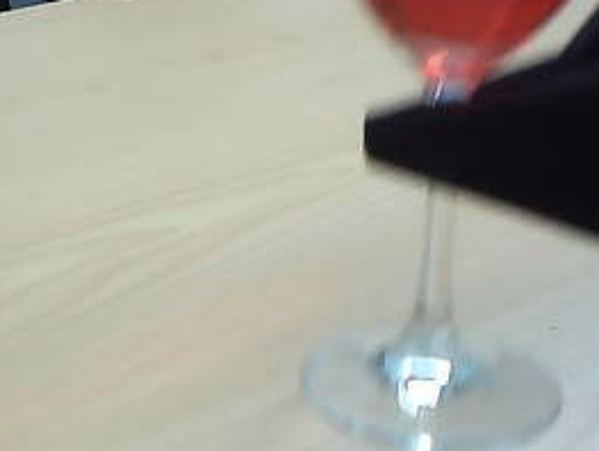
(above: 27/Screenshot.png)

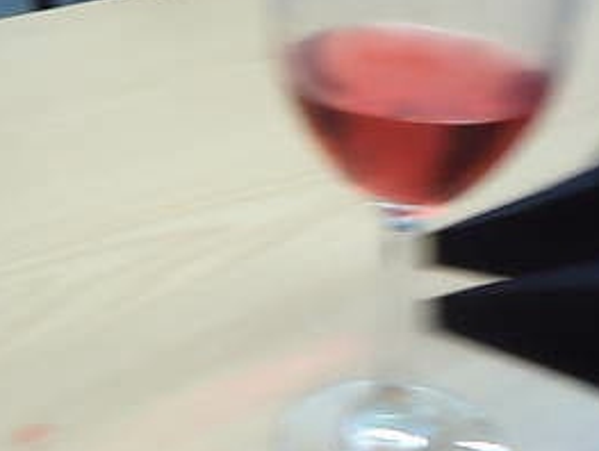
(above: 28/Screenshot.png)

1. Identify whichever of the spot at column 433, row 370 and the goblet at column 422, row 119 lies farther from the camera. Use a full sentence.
Measured from the camera, the farther of the spot at column 433, row 370 and the goblet at column 422, row 119 is the spot at column 433, row 370.
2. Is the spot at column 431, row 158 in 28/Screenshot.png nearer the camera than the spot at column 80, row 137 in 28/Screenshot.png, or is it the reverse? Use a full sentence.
Comparing the spot at column 431, row 158 in 28/Screenshot.png with the spot at column 80, row 137 in 28/Screenshot.png, the nearer to the camera is the spot at column 431, row 158 in 28/Screenshot.png.
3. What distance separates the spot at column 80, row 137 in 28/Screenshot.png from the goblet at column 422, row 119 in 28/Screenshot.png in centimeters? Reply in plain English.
Straight-line distance, the spot at column 80, row 137 in 28/Screenshot.png to the goblet at column 422, row 119 in 28/Screenshot.png: 36.8 cm.
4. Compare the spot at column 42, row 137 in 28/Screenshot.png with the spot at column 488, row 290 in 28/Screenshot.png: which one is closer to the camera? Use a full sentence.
Measured from the camera, the closer of the spot at column 42, row 137 in 28/Screenshot.png and the spot at column 488, row 290 in 28/Screenshot.png is the spot at column 488, row 290 in 28/Screenshot.png.
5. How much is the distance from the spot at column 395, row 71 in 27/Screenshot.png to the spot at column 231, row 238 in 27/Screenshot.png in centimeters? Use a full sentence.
In the real scene, the spot at column 395, row 71 in 27/Screenshot.png and the spot at column 231, row 238 in 27/Screenshot.png are separated by 24.6 cm, point to point.
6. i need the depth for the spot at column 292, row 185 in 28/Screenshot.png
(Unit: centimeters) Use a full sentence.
The spot at column 292, row 185 in 28/Screenshot.png has a depth from the camera of 52.6 cm.
